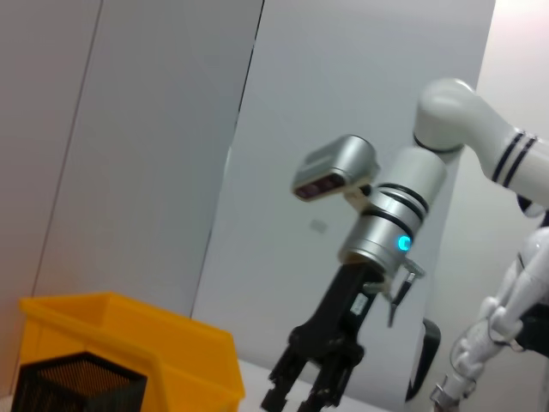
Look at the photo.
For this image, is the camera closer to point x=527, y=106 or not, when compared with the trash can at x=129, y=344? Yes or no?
no
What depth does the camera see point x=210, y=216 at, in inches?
37.7 in, roughly.
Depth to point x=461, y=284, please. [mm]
2455 mm or so.
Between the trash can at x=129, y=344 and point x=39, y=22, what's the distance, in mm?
Looks like 327 mm.
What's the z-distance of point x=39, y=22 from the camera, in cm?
Roughly 52.2 cm.
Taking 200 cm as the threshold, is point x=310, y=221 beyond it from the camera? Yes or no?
no
